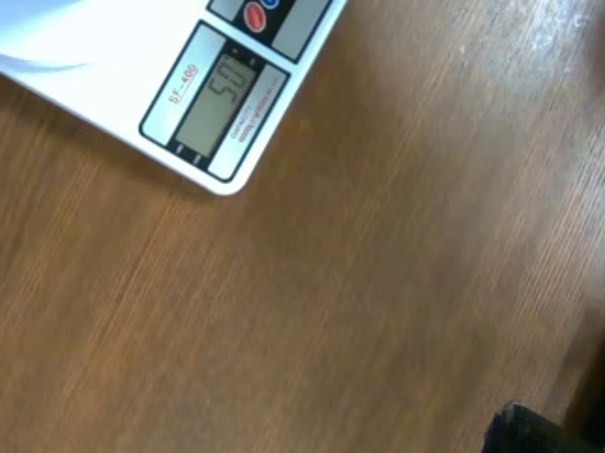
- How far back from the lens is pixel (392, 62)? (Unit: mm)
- 349 millimetres
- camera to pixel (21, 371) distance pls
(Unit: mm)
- 307 millimetres
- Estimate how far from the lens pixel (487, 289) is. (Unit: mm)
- 353 millimetres
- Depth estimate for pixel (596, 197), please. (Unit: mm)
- 367 millimetres
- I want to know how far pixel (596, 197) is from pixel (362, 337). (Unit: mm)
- 154 millimetres
